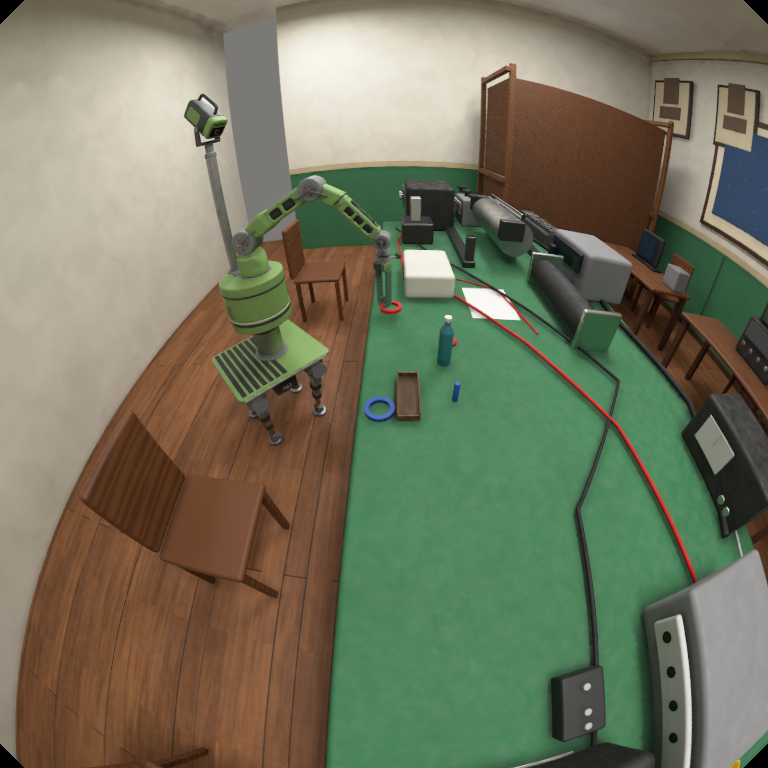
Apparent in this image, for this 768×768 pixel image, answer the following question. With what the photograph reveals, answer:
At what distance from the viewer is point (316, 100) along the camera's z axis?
295.4 cm

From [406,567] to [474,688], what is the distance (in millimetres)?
369

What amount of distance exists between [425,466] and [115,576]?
1.964 meters

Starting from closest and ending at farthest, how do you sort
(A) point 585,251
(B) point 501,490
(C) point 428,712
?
1. (C) point 428,712
2. (B) point 501,490
3. (A) point 585,251

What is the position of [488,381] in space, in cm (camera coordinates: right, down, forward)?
(40.8, -1.0, 119.2)

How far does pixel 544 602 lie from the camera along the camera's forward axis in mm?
600

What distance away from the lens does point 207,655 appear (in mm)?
956

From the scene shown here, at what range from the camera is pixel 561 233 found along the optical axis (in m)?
1.785

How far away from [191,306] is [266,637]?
3592 millimetres

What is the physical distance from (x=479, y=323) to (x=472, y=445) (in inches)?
28.90

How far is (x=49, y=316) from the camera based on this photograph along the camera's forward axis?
53.25 inches

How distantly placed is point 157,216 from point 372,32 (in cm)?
352.8

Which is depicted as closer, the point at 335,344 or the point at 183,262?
the point at 335,344

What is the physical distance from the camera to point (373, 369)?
1263mm

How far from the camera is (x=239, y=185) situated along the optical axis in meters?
4.047

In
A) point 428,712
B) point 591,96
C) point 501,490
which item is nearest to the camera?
point 428,712

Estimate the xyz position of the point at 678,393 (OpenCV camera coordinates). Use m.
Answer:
(1.430, 0.046, 1.070)

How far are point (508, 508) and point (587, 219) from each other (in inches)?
141.15

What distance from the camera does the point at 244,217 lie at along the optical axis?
4408 mm

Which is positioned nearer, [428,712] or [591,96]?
[428,712]

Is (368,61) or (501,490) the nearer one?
(501,490)

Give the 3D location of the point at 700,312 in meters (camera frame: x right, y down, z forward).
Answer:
(4.108, -0.928, 2.570)

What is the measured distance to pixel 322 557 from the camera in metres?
1.397
